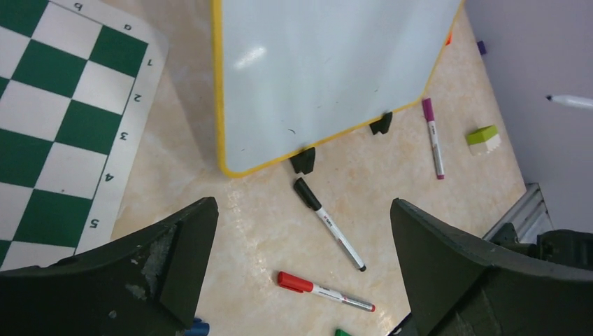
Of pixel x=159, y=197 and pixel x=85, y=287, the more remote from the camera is pixel x=159, y=197.
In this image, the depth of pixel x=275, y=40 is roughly 22.1 cm.
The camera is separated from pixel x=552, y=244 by 46.0 cm.
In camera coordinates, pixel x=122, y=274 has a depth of 7.2 cm.
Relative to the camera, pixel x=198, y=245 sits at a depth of 12.0 cm.
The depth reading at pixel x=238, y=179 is 30.8 cm.
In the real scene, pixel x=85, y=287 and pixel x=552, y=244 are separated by 59.5 cm, point to point.
